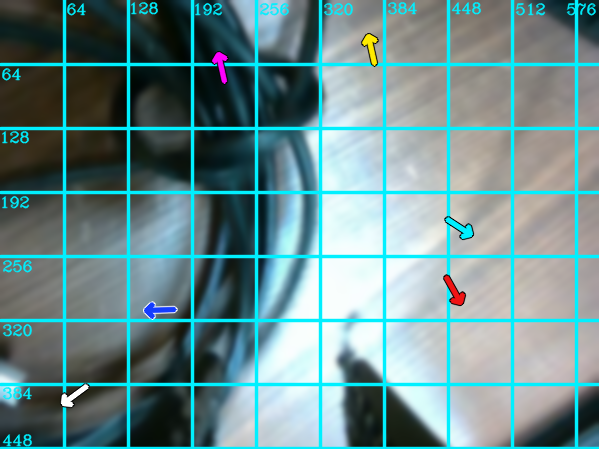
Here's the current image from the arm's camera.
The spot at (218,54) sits 9 centimeters from the camera.
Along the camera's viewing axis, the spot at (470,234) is 17 centimeters out.
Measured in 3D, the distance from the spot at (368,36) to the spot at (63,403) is 15 centimeters.
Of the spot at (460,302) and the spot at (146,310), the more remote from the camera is the spot at (460,302).
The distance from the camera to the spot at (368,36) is 11 centimeters.
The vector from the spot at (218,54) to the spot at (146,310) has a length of 8 centimeters.
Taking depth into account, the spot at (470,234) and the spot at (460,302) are 4 centimeters apart.
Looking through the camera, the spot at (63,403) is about 13 centimeters away.
